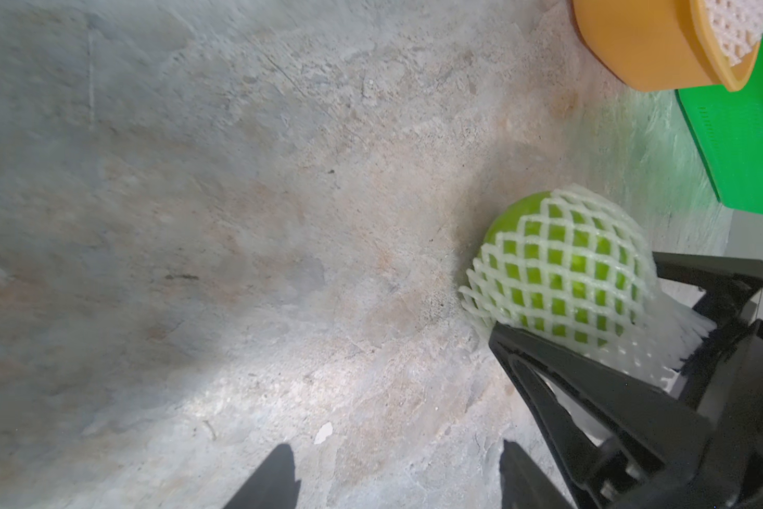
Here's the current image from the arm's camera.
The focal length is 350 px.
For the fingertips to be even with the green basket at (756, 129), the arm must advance 26.7 cm.
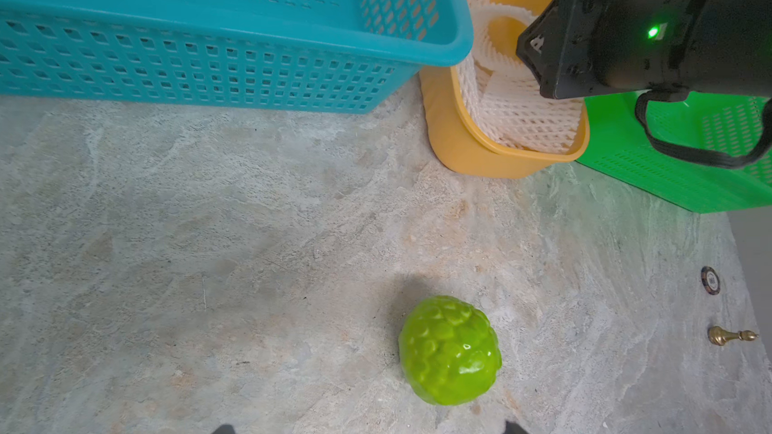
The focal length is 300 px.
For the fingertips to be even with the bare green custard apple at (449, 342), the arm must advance 9.6 cm.
